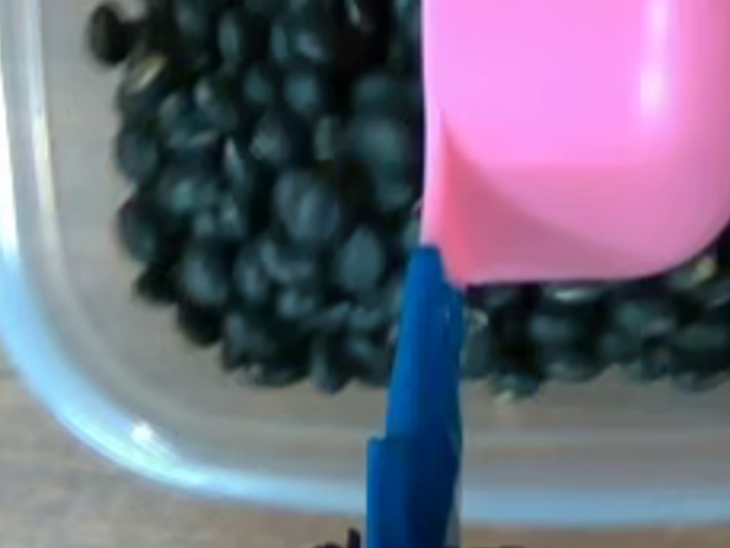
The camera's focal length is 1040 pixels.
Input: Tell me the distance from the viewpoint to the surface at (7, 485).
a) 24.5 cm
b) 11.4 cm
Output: a
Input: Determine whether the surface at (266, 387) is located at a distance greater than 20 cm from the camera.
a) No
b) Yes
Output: a
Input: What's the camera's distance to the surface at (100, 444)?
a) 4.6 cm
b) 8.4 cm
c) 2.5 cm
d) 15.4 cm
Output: d
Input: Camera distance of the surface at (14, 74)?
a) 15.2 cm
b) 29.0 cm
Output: a
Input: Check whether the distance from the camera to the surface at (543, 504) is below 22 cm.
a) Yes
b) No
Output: a
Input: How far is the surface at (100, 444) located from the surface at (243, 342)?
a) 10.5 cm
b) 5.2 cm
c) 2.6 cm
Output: c
